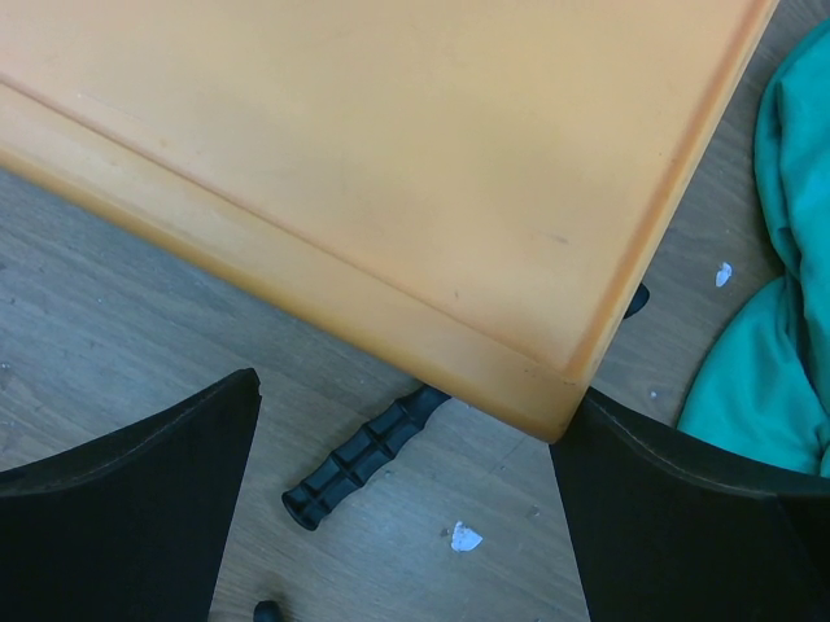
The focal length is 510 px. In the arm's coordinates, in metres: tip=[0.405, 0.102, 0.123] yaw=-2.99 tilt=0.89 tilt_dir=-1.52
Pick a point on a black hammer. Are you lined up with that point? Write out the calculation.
Black hammer: pixel (357, 468)
Where the gripper would land if it went straight down: (380, 355)
Offset right in the picture ≈ -0.012 m
Offset up in the picture ≈ -0.054 m
Picture right, in the arm's axes = (cos(yaw), sin(yaw)) = (cos(-2.99), sin(-2.99)) = (-0.989, -0.151)
Picture up, in the arm's axes = (-sin(yaw), cos(yaw)) = (0.151, -0.989)
Move = offset right × picture right + offset up × picture up = -0.012 × (-0.989, -0.151) + (-0.054) × (0.151, -0.989) = (0.004, 0.055) m
Goal = tip + move = (0.405, 0.102) + (0.004, 0.055) = (0.409, 0.157) m
Distance to move = √(0.004² + 0.055²) = 0.055 m
Lined up (within 0.02 m)? 0.055 ≥ 0.02, so no
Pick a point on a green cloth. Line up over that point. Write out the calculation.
Green cloth: pixel (811, 233)
Where the gripper would land if it went straight down: (380, 355)
Offset right in the picture ≈ 0.207 m
Offset up in the picture ≈ 0.057 m
Picture right, in the arm's axes = (cos(yaw), sin(yaw)) = (cos(-2.99), sin(-2.99)) = (-0.989, -0.151)
Picture up, in the arm's axes = (-sin(yaw), cos(yaw)) = (0.151, -0.989)
Move = offset right × picture right + offset up × picture up = 0.207 × (-0.989, -0.151) + 0.057 × (0.151, -0.989) = (-0.196, -0.088) m
Goal = tip + move = (0.405, 0.102) + (-0.196, -0.088) = (0.209, 0.014) m
Distance to move = √((-0.196)² + (-0.088)²) = 0.215 m
Lined up before moving (within 0.02 m)? 0.215 ≥ 0.02, so no
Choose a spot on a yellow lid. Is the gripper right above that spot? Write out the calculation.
Yellow lid: pixel (389, 156)
Where the gripper would land if it went straight down: (380, 355)
Offset right in the picture ≈ -0.005 m
Offset up in the picture ≈ 0.052 m
Picture right, in the arm's axes = (cos(yaw), sin(yaw)) = (cos(-2.99), sin(-2.99)) = (-0.989, -0.151)
Picture up, in the arm's axes = (-sin(yaw), cos(yaw)) = (0.151, -0.989)
Move = offset right × picture right + offset up × picture up = -0.005 × (-0.989, -0.151) + 0.052 × (0.151, -0.989) = (0.013, -0.051) m
Goal = tip + move = (0.405, 0.102) + (0.013, -0.051) = (0.418, 0.051) m
Distance to move = √(0.013² + (-0.051)²) = 0.053 m
Lined up (within 0.02 m)? 0.053 ≥ 0.02, so no
